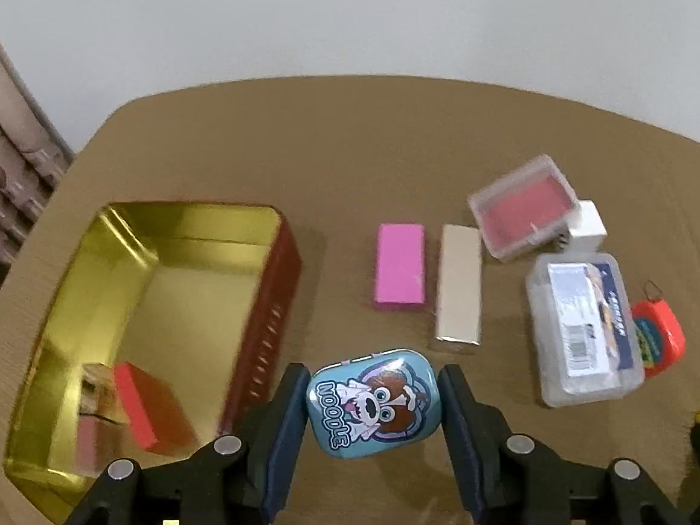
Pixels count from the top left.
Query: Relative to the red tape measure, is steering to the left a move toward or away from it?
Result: Away from.
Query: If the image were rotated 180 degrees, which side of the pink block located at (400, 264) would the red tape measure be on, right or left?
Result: Left.
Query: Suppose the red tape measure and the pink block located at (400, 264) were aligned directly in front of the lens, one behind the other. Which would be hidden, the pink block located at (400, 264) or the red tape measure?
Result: The pink block.
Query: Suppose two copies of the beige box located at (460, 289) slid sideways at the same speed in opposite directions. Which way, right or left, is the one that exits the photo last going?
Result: Left.
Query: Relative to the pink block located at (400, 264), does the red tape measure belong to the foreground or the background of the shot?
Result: The foreground.
